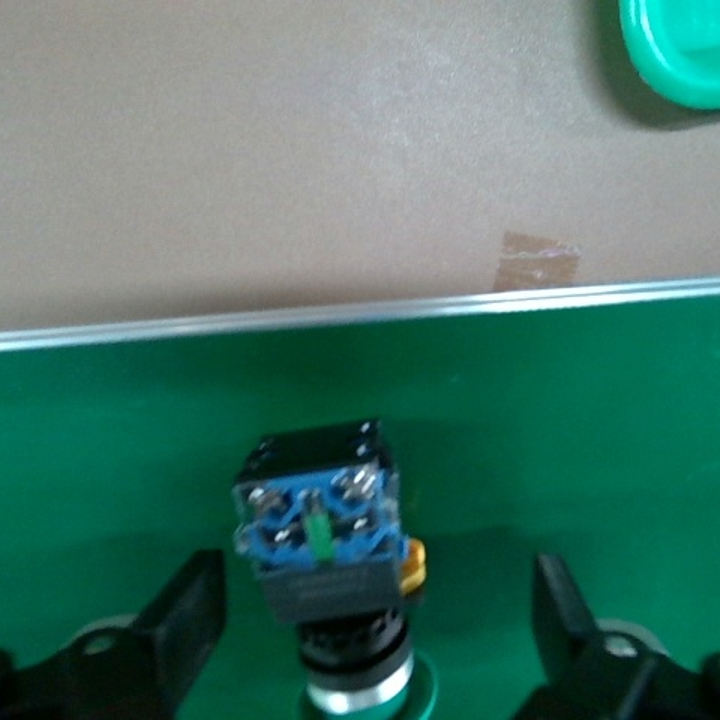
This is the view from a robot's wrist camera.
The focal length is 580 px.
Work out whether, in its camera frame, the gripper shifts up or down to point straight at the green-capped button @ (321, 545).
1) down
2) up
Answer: 2
